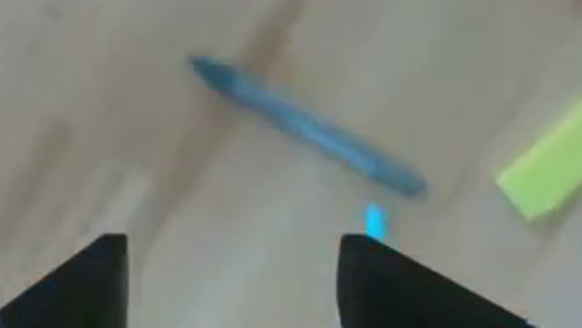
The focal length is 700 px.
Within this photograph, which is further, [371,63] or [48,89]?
[371,63]

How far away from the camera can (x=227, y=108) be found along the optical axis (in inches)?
9.05

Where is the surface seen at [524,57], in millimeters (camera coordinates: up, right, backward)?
(37, 80, -257)

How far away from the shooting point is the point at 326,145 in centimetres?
23.8

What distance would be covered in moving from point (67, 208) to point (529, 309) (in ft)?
0.553

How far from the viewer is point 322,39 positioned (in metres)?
0.236

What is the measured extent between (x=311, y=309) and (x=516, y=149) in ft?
0.300

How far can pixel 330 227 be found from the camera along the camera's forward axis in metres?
0.244

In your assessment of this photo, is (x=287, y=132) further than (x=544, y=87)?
No

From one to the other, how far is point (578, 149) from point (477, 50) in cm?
5.1

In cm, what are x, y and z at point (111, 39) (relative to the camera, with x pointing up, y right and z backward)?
(4.0, -5.8, -21.7)

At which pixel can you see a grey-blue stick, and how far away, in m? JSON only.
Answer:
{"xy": [307, 132], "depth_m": 0.236}

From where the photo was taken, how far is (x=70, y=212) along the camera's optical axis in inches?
8.63

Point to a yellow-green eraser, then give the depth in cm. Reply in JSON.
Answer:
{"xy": [565, 154], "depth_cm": 26.2}

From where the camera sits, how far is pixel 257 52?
0.231m

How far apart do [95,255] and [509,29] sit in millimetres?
199

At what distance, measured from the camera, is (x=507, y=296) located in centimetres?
26.6

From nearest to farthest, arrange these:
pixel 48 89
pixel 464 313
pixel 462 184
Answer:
pixel 464 313
pixel 48 89
pixel 462 184

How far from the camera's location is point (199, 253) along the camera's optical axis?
0.233m
